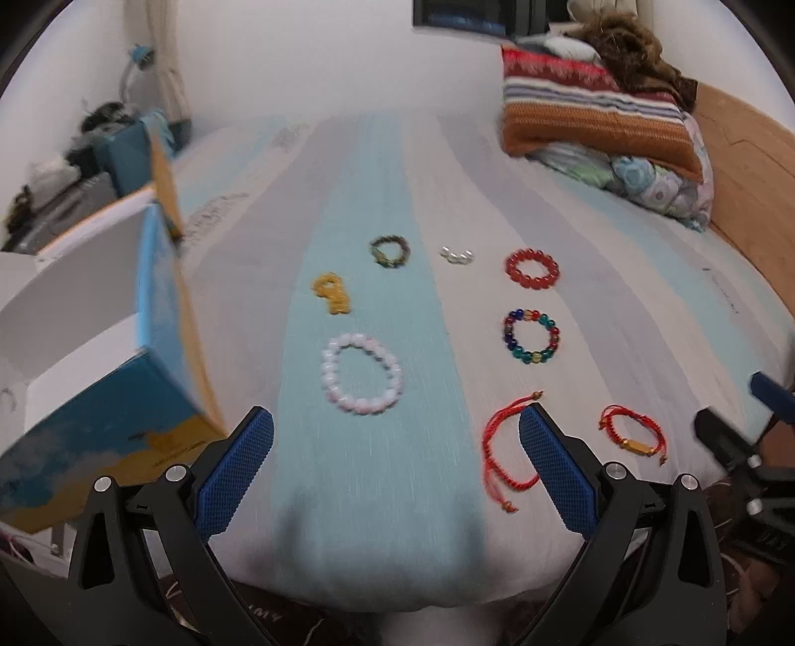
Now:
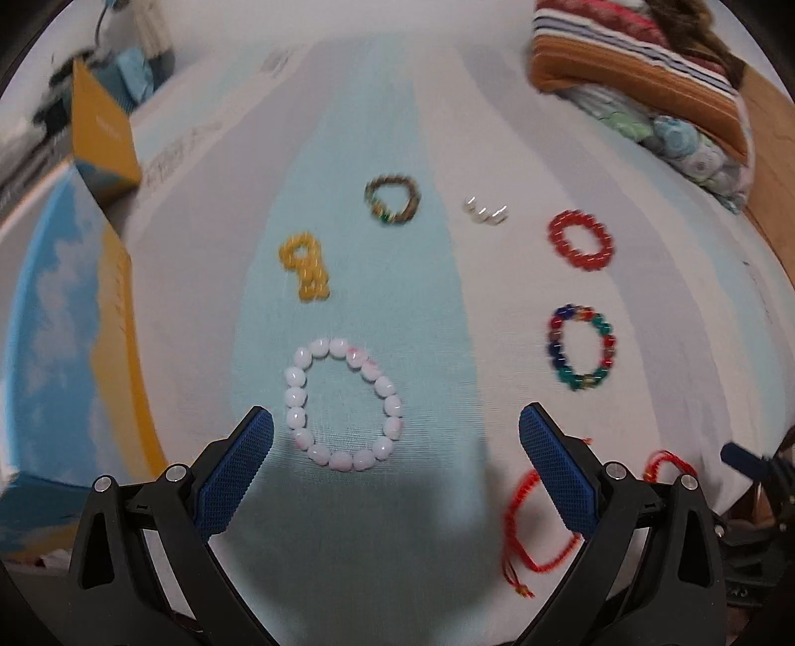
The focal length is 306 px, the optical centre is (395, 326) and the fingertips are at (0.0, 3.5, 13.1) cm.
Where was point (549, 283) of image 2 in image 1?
[505, 299]
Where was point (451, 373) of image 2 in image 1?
[436, 353]
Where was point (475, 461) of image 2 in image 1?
[456, 405]
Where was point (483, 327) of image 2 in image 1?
[456, 326]
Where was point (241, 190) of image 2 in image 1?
[277, 245]
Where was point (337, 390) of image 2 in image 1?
[358, 365]
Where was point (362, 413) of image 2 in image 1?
[376, 378]
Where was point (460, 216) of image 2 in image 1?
[439, 260]
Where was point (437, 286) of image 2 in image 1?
[424, 303]
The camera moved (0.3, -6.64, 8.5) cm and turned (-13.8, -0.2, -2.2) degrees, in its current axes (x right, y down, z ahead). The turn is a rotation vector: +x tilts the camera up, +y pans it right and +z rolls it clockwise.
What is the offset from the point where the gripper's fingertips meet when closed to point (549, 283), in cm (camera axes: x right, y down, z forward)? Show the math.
Same point in image 1: (505, 299)
Lens distortion: large, but it mostly cancels out here
With the camera's turn undone = (505, 299) rotated by (13.8, 0.2, 2.2) degrees = (514, 226)
Parallax in y = 226 - 283 = -57 px
Pixels from centre = 226 - 326 = -100 px
Depth = (focal length × move down - pixels from centre × move ahead) / parallax = (306 × (-6.64) - (-100) × 8.5) / (-57) = (-2031.84 - (-850)) / (-57) = -1181.84 / (-57) = 20.7 cm
Right of the camera ≈ 11.5 cm
Down from the camera ≈ -3.2 cm
Offset = (right, down, depth) - fingertips = (11.5, -3.2, 20.7) - (0.0, 3.5, 13.1) = (11.5, -6.7, 7.6) cm
Would the fingertips close on that exact spot? no
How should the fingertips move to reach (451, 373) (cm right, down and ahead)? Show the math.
Same point in image 1: (436, 353)
Lens distortion: small
With the camera's turn undone = (436, 353) rotated by (13.8, 0.2, 2.2) degrees = (438, 280)
Parallax in y = 280 - 373 = -93 px
Pixels from centre = 280 - 326 = -46 px
Depth = (focal length × move down - pixels from centre × move ahead) / parallax = (306 × (-6.64) - (-46) × 8.5) / (-93) = (-2031.84 - (-391)) / (-93) = -1640.84 / (-93) = 17.6 cm
Right of the camera = (x - centre x) × depth / focal length = (451 - 395) × 17.6 / 306 = 3.2 cm
Down from the camera = (y - centre y) × depth / focal length = (373 - 326) × 17.6 / 306 = 2.7 cm
Offset = (right, down, depth) - fingertips = (3.2, 2.7, 17.6) - (0.0, 3.5, 13.1) = (3.2, -0.8, 4.5) cm
Would the fingertips close on that exact spot? no
